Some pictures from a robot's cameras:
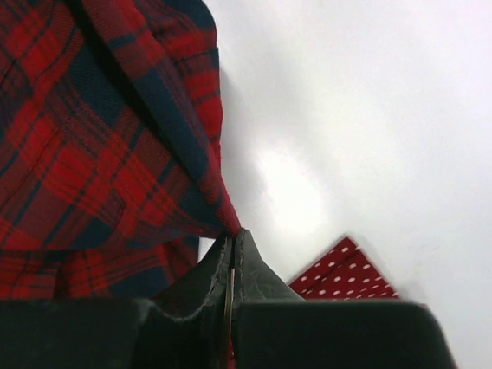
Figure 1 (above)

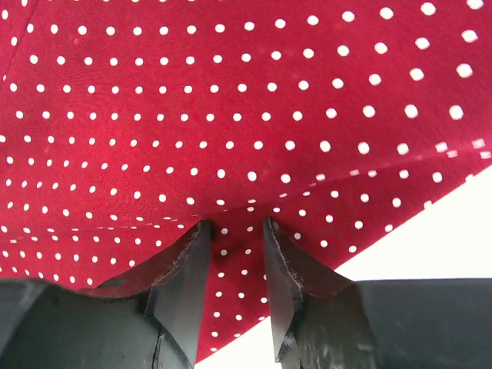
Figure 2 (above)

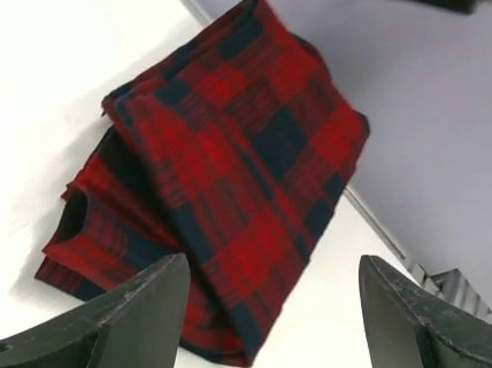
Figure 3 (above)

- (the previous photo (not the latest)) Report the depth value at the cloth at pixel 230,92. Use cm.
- Estimated at 13.4 cm.
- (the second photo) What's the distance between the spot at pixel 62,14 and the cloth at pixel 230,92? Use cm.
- Somewhere around 8.9 cm.
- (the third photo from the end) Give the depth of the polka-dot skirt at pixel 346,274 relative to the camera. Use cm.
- The polka-dot skirt at pixel 346,274 sits about 31.1 cm away.
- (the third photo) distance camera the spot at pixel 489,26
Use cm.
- Maybe 40.9 cm.
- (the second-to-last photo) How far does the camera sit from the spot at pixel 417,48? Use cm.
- Close to 11.7 cm.
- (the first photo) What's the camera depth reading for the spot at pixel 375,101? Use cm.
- Approximately 30.1 cm.
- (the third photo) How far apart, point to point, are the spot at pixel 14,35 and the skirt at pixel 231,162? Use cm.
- Around 18.2 cm.
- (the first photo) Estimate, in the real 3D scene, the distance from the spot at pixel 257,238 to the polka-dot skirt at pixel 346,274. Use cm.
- roughly 8.8 cm
